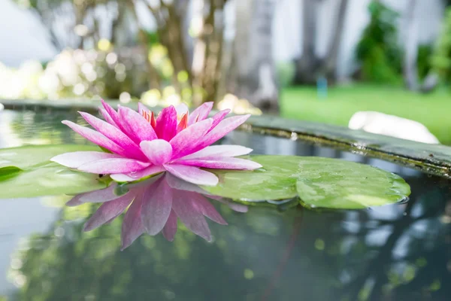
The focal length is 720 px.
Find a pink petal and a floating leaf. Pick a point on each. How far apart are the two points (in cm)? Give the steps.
Pink petal: at (222, 163), depth ≈ 45.9 cm
Floating leaf: at (313, 183), depth ≈ 44.6 cm
Offset across the image ≈ 5.7 cm
Depth offset = 45.9 - 44.6 = 1.3 cm
Distance = √(offset across the image² + depth offset²) = √(5.7² + 1.3²) = 5.8 cm
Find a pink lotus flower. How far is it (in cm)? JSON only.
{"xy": [158, 144], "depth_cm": 43.1}
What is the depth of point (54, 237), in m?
0.371
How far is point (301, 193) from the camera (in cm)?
42.1
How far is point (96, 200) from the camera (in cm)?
41.5
